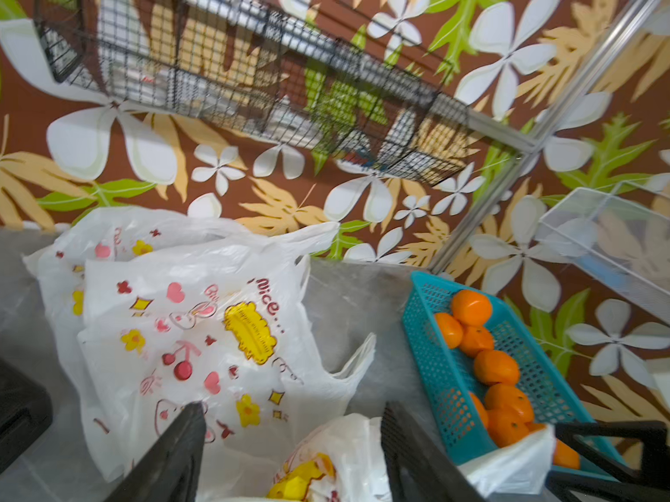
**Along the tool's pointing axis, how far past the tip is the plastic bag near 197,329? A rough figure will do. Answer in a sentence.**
Measured along the approach axis, the fingertips are short of the plastic bag near 197,329 by 28 centimetres.

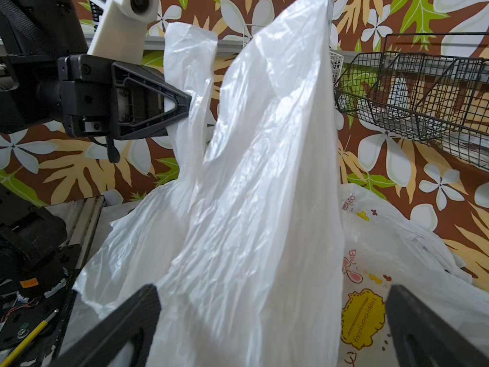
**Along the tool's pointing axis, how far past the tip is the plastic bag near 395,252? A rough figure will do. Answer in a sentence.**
Measured along the approach axis, the fingertips are short of the plastic bag near 395,252 by 23 centimetres.

